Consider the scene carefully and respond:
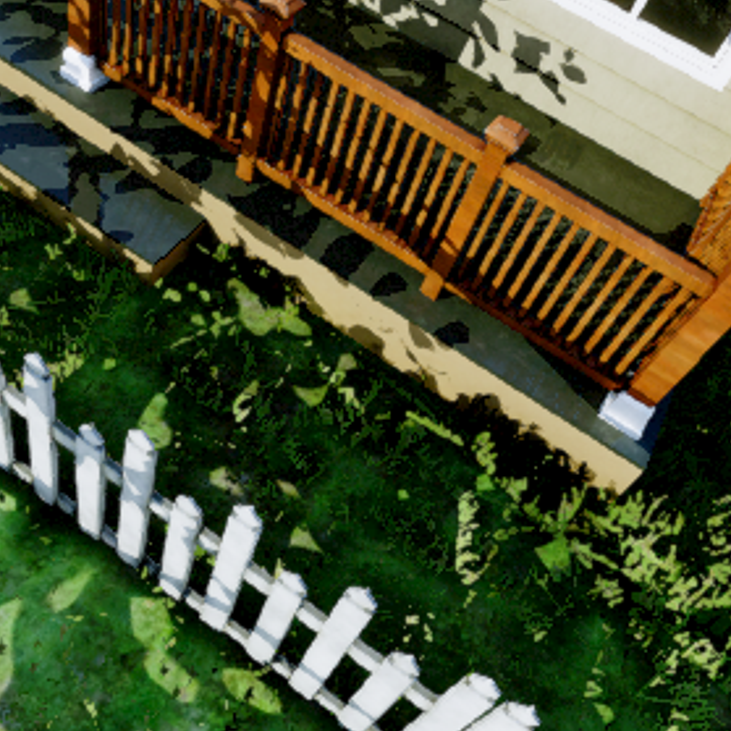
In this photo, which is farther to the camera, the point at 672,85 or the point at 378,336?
the point at 672,85

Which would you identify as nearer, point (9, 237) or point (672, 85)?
point (9, 237)

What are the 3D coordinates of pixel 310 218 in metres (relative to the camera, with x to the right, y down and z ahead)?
(-0.27, -0.75, 4.13)

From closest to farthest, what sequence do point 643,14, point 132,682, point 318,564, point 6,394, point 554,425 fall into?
point 6,394 → point 132,682 → point 318,564 → point 554,425 → point 643,14

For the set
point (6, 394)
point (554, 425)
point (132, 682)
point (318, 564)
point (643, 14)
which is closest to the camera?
point (6, 394)

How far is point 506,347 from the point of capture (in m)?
4.00

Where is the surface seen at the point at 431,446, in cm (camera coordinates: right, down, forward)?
(32, 34, 409)

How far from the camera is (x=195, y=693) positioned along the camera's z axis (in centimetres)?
336

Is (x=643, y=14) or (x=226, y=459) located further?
(x=643, y=14)

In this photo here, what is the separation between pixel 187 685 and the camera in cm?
336

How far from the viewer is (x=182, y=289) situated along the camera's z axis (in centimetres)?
422

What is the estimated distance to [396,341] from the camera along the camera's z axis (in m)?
4.13

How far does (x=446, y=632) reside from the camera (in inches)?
145

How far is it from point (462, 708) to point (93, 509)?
1.51 meters

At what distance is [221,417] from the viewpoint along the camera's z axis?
392cm

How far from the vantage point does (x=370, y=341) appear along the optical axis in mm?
4241

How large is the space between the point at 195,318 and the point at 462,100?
2.12 metres

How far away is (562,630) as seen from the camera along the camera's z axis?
3.79m

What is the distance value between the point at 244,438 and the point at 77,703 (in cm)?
114

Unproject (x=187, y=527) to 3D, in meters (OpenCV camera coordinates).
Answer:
(-0.58, 0.50, 2.95)

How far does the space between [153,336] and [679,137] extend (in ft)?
10.4

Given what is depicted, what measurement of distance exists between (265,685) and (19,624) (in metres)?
0.92

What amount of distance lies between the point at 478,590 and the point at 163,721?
132 cm
